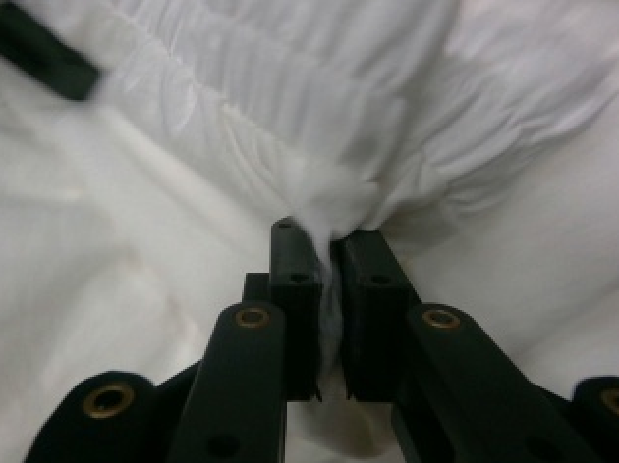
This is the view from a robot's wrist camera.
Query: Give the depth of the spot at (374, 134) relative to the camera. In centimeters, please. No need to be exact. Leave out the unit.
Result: 12
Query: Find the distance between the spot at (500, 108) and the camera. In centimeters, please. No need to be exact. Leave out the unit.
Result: 14
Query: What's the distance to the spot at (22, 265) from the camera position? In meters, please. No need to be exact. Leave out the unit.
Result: 0.14
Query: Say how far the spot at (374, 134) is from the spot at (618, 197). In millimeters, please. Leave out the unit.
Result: 94
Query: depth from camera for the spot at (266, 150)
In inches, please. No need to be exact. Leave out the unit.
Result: 5
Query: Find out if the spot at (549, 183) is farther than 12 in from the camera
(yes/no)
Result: No.
